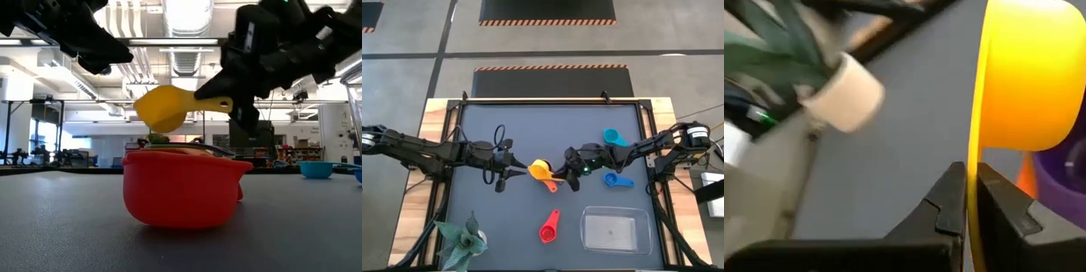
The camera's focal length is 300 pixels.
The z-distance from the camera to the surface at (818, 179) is 47.7 cm.
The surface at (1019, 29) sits 10.3 cm from the camera.
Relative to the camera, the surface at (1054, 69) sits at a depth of 10.0 cm.
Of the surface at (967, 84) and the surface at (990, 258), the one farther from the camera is the surface at (967, 84).
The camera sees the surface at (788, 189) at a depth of 51.1 cm.
